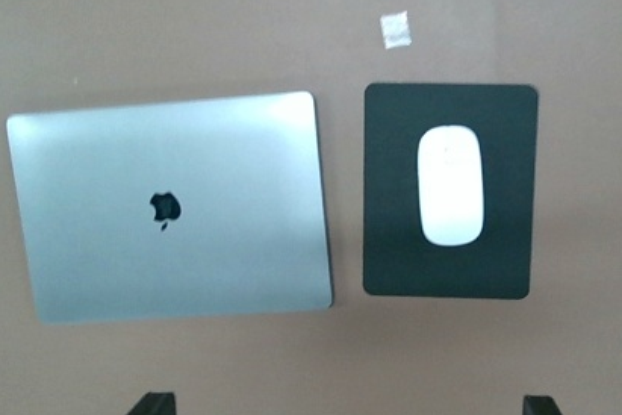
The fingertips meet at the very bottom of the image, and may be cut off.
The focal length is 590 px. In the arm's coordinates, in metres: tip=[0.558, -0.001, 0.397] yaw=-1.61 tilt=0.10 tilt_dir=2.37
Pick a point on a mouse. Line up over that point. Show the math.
Mouse: pixel (448, 153)
Where the gripper would land: (404, 184)
Error right in the image ≈ 0.042 m
Error up in the image ≈ 0.030 m
Image right, in the arm's axes = (cos(yaw), sin(yaw)) = (cos(-1.61), sin(-1.61)) = (-0.039, -0.999)
Image up, in the arm's axes = (-sin(yaw), cos(yaw)) = (0.999, -0.039)
Move = error right · image right + error up · image up = 0.042 · (-0.039, -0.999) + 0.030 · (0.999, -0.039) = (0.028, -0.043) m
Goal = tip + move = (0.558, -0.001) + (0.028, -0.043) = (0.586, -0.044) m
Distance to move = √(0.028² + (-0.043)²) = 0.051 m
Lined up to begin with (within 0.02 m)? 0.051 ≥ 0.02, so no
